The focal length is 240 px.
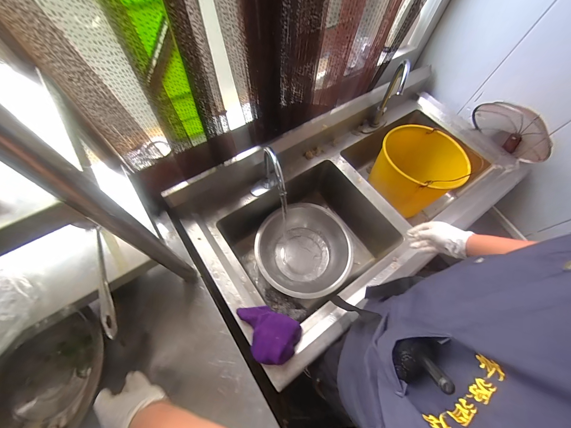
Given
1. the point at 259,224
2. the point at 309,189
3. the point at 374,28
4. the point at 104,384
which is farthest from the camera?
the point at 309,189

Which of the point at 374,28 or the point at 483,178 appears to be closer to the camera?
the point at 374,28

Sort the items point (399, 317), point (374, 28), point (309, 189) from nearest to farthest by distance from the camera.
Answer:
point (399, 317) → point (374, 28) → point (309, 189)

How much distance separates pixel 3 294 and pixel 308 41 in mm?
796

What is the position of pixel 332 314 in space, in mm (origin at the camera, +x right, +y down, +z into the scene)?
(133, 283, 677)

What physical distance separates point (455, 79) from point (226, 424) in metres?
1.647

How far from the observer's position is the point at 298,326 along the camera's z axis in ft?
2.066

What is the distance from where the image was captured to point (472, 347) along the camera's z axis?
0.219 metres

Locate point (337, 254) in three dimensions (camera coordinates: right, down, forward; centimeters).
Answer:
(20.7, 16.2, 96.4)

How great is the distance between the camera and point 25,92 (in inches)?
13.58

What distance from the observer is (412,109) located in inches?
43.56

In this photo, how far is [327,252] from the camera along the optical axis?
1.007 metres

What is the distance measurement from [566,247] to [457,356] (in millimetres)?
184

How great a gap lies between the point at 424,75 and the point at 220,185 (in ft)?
3.286

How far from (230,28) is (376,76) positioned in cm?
67.7

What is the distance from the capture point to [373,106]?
3.250ft

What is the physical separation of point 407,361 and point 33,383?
0.817m

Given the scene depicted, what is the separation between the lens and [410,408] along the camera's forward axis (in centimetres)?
21.1

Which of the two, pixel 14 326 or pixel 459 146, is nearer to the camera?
pixel 14 326

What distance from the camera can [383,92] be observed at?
963 mm

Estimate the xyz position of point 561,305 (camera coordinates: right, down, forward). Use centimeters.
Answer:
(22.3, 7.4, 19.4)

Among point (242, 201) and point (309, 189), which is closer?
point (242, 201)

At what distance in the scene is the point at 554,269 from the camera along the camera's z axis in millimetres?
248
